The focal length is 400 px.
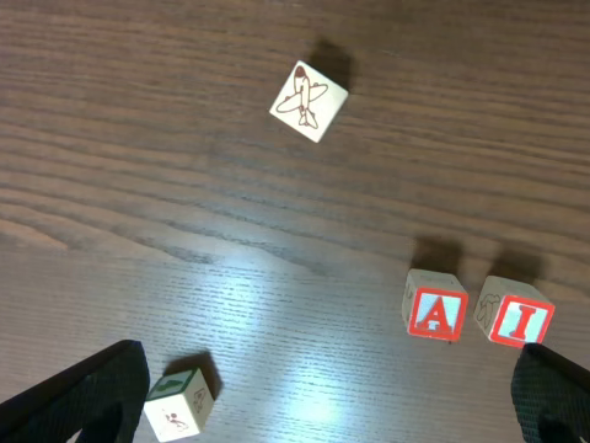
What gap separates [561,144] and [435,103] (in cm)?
7.7

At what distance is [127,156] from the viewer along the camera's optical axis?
25.4cm

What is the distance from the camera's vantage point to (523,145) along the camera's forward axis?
221mm

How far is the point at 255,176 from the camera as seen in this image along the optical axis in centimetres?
24.6

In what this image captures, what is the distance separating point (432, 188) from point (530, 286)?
0.283 ft

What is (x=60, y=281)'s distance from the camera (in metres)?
0.28

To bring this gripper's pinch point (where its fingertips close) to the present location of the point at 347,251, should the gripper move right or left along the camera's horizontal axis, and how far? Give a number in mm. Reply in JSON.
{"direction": "right", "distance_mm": 26}

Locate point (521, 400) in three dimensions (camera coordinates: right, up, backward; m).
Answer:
(0.052, -0.041, -0.087)

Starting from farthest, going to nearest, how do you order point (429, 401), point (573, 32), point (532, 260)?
point (429, 401)
point (532, 260)
point (573, 32)

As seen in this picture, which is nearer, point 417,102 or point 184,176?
point 417,102

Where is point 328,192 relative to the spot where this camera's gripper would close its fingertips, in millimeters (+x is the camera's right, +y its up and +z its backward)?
(14, 51, -147)

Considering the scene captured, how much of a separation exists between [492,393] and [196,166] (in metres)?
0.24

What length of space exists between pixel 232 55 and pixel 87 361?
0.631 ft

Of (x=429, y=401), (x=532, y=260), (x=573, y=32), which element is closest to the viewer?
(x=573, y=32)

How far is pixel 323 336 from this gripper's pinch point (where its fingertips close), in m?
0.17

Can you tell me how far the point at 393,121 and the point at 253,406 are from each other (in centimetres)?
21.5

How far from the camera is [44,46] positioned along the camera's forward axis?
0.24m

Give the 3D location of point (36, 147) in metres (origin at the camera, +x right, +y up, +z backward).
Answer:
(-0.160, 0.046, -0.260)

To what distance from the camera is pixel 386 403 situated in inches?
10.64

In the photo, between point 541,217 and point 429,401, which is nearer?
point 541,217

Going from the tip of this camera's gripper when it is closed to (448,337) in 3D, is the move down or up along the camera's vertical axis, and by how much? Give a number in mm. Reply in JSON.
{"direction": "down", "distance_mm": 33}

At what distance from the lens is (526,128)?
0.22m

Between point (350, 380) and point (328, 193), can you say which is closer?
point (328, 193)

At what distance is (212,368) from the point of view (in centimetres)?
28.1

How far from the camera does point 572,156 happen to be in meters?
0.22

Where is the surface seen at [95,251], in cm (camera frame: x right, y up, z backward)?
(-13.0, -2.0, -27.1)

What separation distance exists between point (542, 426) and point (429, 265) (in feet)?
0.55
